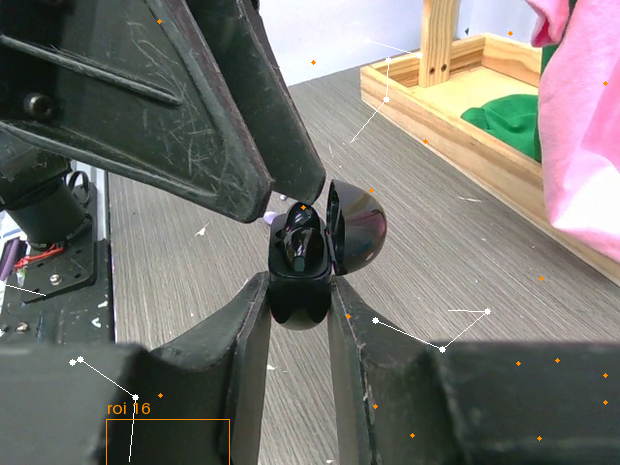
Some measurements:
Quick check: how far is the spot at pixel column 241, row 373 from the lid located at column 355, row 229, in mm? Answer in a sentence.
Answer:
In the real scene, the spot at pixel column 241, row 373 and the lid located at column 355, row 229 are separated by 52 mm, point to point.
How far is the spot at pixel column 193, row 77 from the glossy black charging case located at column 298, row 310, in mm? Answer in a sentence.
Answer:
A string stretched from the spot at pixel column 193, row 77 to the glossy black charging case located at column 298, row 310 would measure 73 mm.
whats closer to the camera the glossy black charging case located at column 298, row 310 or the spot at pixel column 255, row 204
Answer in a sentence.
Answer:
Between the glossy black charging case located at column 298, row 310 and the spot at pixel column 255, row 204, the lens is nearest to the spot at pixel column 255, row 204.
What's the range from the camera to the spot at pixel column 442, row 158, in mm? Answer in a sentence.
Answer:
The range from the camera to the spot at pixel column 442, row 158 is 462 mm.
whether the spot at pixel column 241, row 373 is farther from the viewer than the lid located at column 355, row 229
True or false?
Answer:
False.
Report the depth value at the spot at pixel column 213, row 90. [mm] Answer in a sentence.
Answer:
The z-distance from the camera to the spot at pixel column 213, row 90 is 94 mm.
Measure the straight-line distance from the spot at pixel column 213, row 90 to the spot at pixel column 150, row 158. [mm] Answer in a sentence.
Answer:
The vector from the spot at pixel column 213, row 90 to the spot at pixel column 150, row 158 has a length of 27 mm.
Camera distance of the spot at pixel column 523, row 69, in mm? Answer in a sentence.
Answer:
Measured from the camera, the spot at pixel column 523, row 69 is 565 mm away.
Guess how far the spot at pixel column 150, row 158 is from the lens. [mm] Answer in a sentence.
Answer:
From the viewpoint of this photo, the spot at pixel column 150, row 158 is 104 mm away.
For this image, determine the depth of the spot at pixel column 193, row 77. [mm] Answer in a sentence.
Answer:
The distance between the lens and the spot at pixel column 193, row 77 is 95 mm.
